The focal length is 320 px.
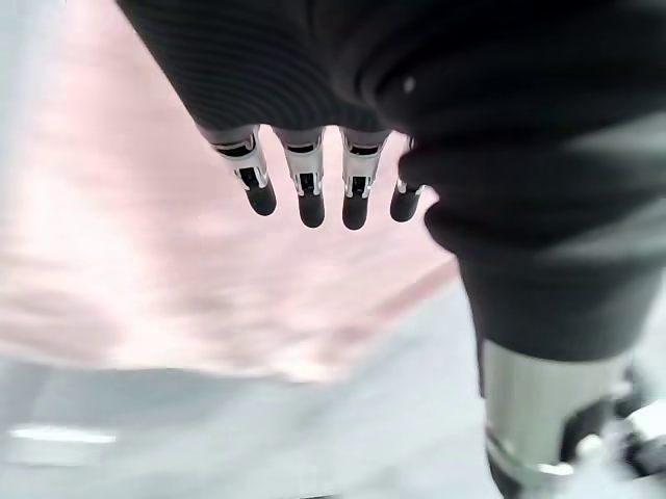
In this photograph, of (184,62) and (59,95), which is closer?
(184,62)

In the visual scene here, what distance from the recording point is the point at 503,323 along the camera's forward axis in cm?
7.4

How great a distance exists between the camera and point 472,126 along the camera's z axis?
54 millimetres

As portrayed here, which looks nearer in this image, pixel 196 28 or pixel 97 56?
pixel 196 28

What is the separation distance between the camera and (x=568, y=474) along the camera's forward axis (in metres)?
0.094

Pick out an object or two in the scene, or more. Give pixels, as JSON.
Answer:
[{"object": "pink towel", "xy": [156, 270]}]

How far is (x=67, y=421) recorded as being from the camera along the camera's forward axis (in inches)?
18.83

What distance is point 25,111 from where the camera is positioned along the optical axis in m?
0.221

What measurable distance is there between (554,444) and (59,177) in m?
0.338

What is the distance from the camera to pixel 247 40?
66 mm

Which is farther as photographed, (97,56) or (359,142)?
(97,56)

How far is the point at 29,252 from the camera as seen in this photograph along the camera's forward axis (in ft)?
0.918

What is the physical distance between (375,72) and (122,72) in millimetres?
240

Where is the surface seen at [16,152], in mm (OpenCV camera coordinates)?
(-234, -84, 234)

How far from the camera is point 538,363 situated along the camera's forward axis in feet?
0.240

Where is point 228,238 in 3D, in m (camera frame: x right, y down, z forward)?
(-0.109, -0.029, 0.320)

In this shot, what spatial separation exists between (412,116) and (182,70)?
5.4 cm

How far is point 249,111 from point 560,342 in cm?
9.3
